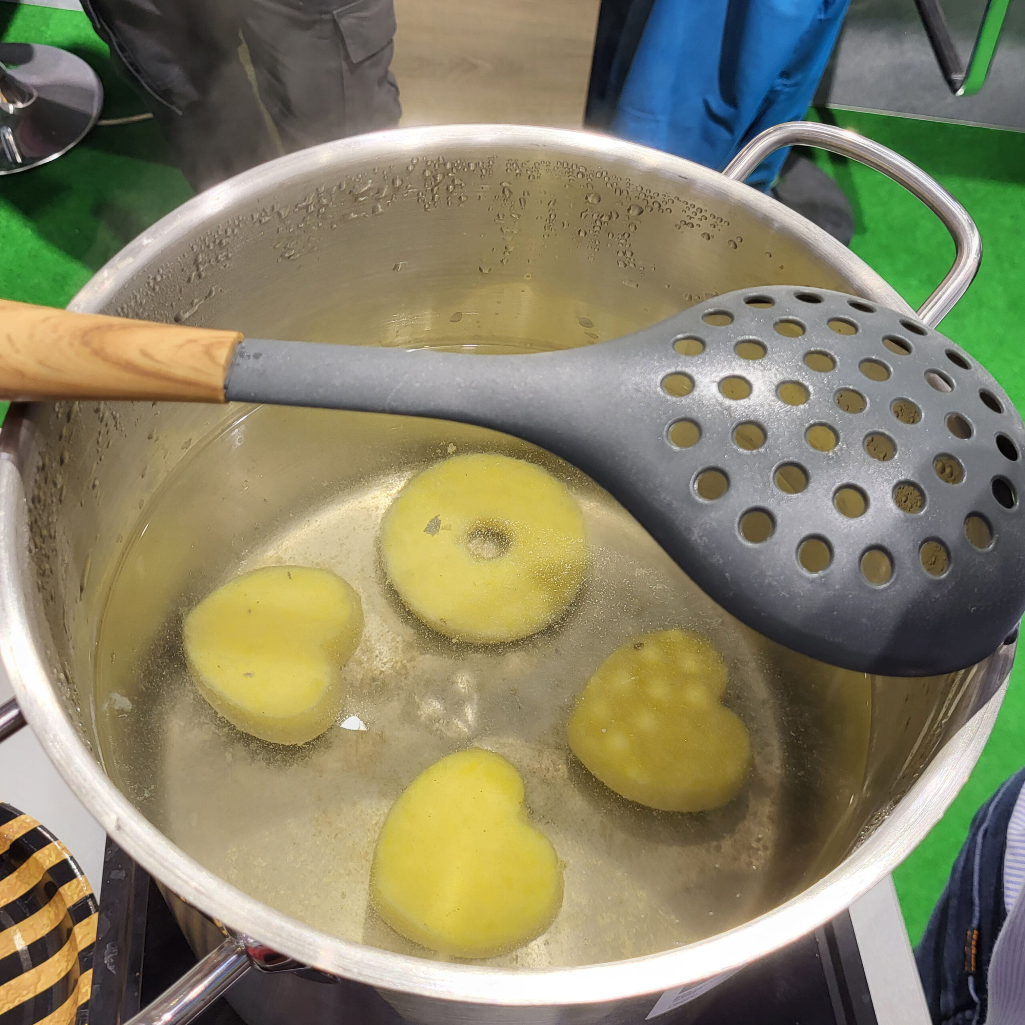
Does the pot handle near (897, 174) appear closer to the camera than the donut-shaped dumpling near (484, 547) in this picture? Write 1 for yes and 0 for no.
1
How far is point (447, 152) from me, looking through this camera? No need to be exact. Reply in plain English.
Roughly 16 in from the viewpoint.
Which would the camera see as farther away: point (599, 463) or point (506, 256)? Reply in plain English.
Point (506, 256) is further away.
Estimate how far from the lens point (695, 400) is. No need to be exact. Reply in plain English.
Estimated at 13 in.
